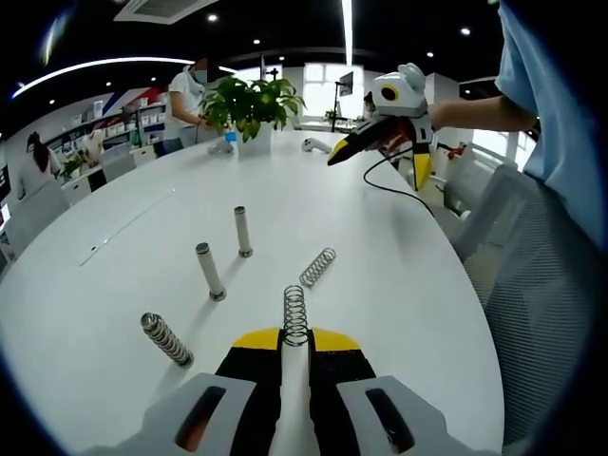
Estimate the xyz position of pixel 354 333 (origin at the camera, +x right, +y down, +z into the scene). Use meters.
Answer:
(0.046, 0.081, 0.147)

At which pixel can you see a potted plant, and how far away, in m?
[249,104], 0.573 m

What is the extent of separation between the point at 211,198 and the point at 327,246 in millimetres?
255

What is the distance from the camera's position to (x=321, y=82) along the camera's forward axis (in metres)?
4.15

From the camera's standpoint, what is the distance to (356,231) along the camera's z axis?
0.28 metres

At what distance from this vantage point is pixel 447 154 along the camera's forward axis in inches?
99.01

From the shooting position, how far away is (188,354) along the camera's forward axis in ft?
0.39

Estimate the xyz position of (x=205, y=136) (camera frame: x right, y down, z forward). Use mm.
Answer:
(-715, -758, 1277)

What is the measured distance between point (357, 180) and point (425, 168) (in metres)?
0.29

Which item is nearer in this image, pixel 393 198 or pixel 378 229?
pixel 378 229

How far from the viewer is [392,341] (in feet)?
0.45

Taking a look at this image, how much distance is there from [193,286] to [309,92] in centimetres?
564.1

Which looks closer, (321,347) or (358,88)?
(321,347)

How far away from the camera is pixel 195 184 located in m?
0.44

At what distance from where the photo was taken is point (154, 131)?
382.4cm

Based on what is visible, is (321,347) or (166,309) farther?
(166,309)

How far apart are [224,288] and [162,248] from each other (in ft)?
0.43

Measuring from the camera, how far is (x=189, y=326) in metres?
0.14
